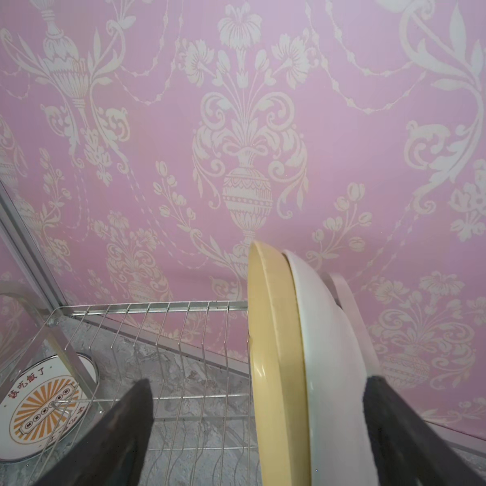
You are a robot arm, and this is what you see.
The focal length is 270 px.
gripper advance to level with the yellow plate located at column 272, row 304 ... 0.043m.
